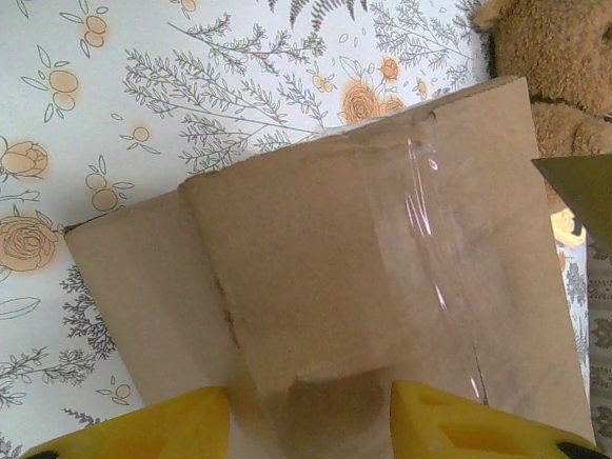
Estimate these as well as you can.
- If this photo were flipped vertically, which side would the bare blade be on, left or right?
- Right
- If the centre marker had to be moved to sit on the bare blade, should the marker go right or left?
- Right
